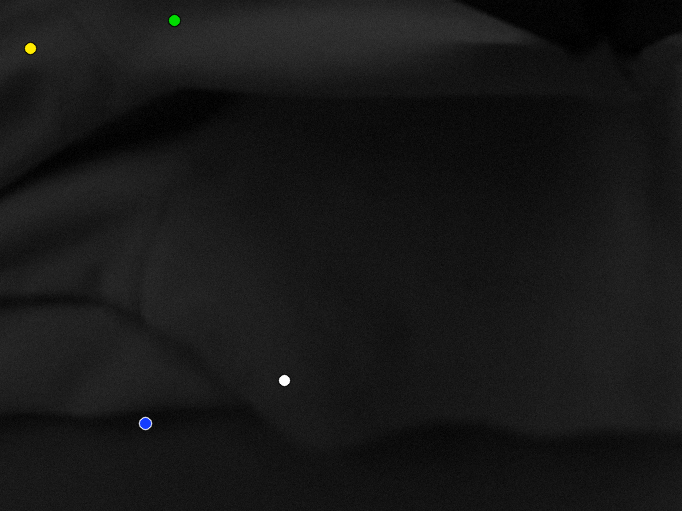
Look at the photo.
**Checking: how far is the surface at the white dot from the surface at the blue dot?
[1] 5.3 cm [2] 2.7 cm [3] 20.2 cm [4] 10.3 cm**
4

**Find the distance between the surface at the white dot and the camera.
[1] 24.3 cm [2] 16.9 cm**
1

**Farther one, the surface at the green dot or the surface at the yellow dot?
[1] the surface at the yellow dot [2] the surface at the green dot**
1

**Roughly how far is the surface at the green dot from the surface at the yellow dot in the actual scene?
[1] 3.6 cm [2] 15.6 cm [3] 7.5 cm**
3

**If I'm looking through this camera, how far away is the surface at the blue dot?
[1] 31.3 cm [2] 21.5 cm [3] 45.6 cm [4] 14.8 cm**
1

